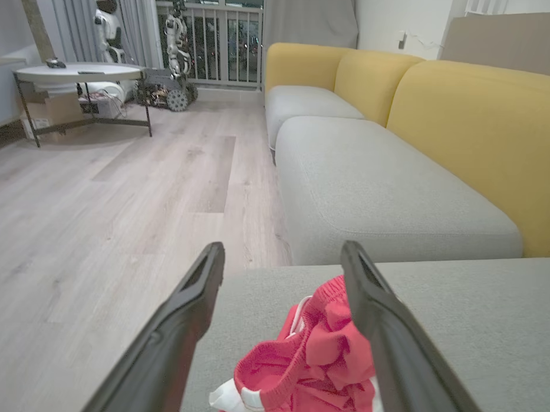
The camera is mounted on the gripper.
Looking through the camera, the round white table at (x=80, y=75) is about one hundred eighty-three centimetres away.
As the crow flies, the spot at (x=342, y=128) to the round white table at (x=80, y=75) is one hundred sixty-six centimetres.
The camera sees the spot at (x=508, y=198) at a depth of eighty-two centimetres.
